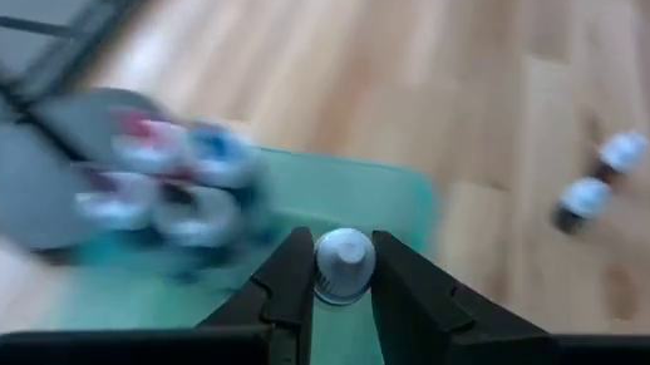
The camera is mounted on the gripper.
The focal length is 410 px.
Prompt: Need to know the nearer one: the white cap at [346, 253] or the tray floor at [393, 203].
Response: white cap

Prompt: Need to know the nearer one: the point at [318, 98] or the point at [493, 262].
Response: point at [493, 262]

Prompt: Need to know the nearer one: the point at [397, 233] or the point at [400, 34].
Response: point at [397, 233]

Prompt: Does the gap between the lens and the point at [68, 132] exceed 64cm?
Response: No.

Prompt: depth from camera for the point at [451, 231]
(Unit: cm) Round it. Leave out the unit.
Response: 28

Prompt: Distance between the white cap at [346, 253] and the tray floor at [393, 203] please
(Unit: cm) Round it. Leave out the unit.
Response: 21

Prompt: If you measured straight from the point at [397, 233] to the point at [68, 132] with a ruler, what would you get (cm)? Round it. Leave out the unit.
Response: 27

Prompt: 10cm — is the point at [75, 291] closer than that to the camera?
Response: No.

